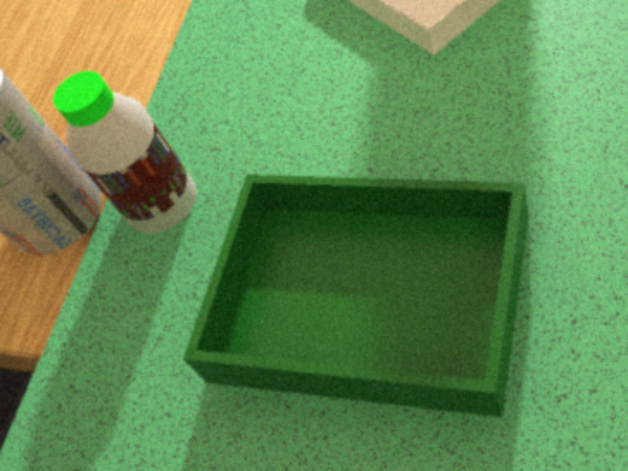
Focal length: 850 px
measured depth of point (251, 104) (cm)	58.8
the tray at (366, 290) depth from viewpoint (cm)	47.7
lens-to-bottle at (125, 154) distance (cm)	49.1
